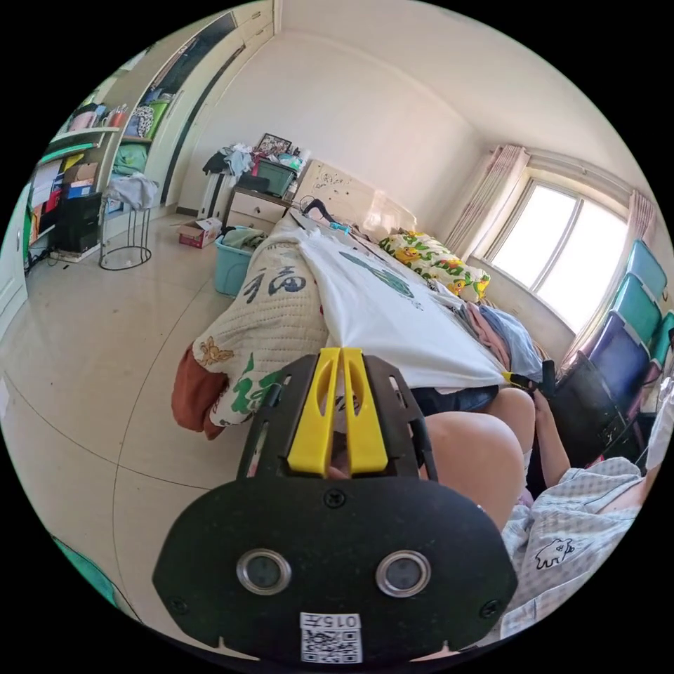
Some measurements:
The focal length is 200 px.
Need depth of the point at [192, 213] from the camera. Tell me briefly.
Roughly 184 centimetres.

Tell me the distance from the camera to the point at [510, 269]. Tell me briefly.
It's 187 centimetres away.

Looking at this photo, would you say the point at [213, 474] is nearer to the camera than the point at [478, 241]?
Yes.

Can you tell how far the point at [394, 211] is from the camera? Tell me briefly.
Roughly 242 centimetres from the viewpoint.

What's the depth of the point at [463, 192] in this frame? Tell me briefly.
Its depth is about 216 centimetres.

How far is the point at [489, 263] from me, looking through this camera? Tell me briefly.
It's roughly 197 centimetres from the lens.

